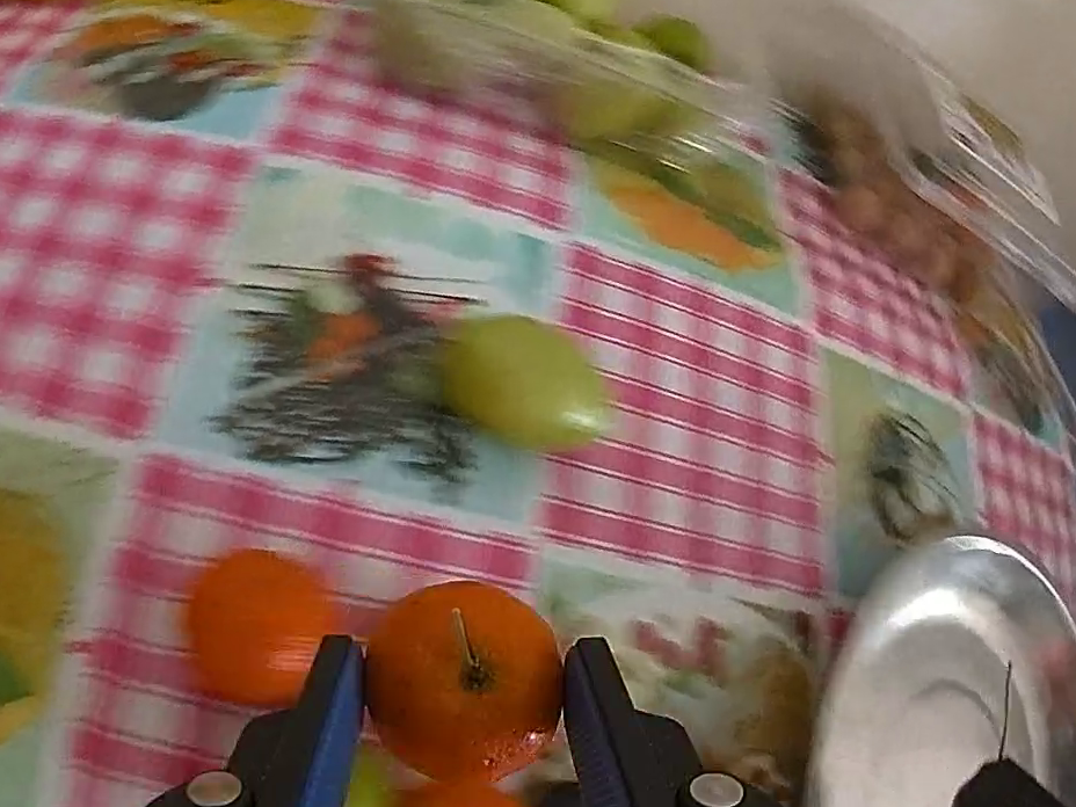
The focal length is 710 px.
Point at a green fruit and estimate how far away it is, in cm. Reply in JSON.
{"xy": [516, 376], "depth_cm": 20.6}
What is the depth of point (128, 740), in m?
0.170
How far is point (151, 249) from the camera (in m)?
0.223
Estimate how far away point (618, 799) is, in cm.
7.6
